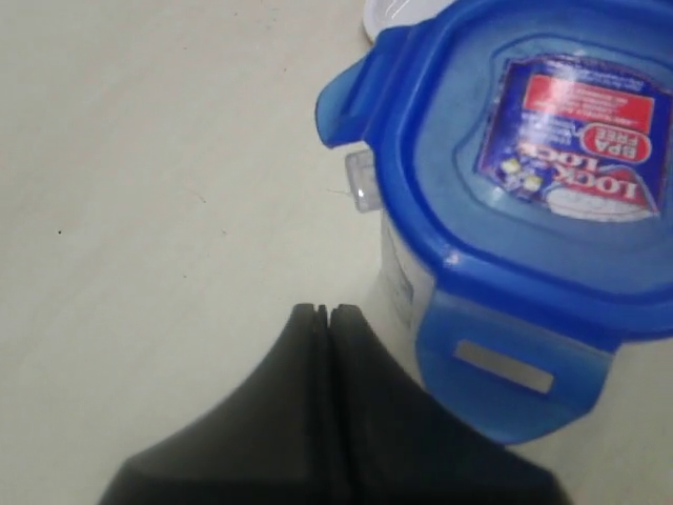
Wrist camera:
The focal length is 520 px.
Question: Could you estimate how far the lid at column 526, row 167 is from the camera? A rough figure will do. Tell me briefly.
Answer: Maybe 11 centimetres.

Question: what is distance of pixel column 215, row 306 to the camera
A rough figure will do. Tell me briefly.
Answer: The depth is 28 centimetres.

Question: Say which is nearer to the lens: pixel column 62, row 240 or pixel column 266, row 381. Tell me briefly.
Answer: Pretty sure it's pixel column 266, row 381.

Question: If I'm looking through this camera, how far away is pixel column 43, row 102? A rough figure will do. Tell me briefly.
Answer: Close to 34 centimetres.

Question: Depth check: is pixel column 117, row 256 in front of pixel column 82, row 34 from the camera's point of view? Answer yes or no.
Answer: Yes.

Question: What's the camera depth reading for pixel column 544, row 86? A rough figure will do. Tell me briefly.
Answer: Roughly 11 centimetres from the viewpoint.

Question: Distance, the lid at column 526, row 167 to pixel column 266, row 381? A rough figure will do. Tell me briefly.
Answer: Close to 7 centimetres.

